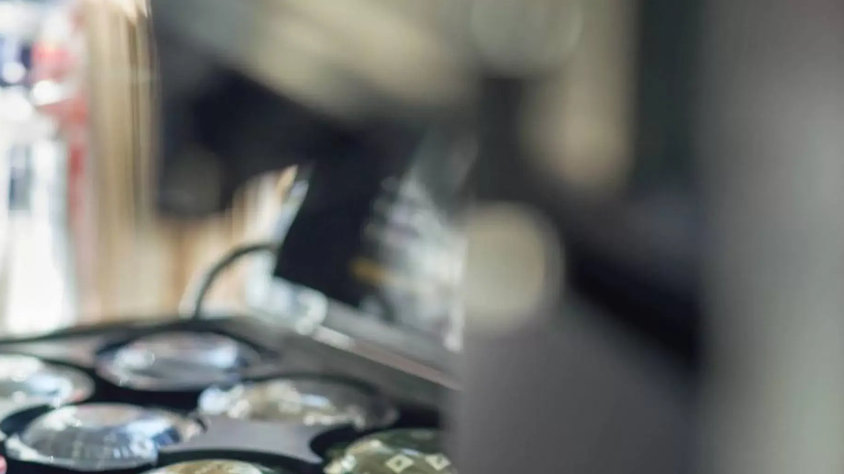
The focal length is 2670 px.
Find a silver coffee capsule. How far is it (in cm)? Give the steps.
Pixel: (100, 437)
Opposite edges: (5, 445), (200, 427)
Size in the image = √((200 − 5)² + (445 − 427)²) = 196 px
Real size ≈ 5.1 cm
Distance = focal length × real size ÷ size in the image = 2670 × 5.1 ÷ 196 = 69.5 cm
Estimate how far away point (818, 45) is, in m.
0.429
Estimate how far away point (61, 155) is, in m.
0.866
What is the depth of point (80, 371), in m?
0.758
